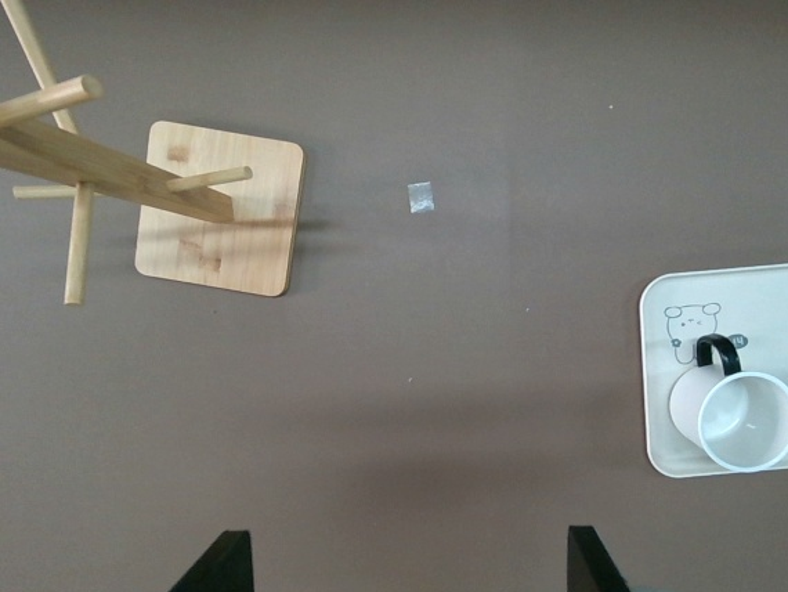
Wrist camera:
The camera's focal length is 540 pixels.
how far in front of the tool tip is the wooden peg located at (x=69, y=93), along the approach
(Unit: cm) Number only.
8.4
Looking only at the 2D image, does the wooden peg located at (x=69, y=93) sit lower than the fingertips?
No
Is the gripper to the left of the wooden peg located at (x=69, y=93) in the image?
No
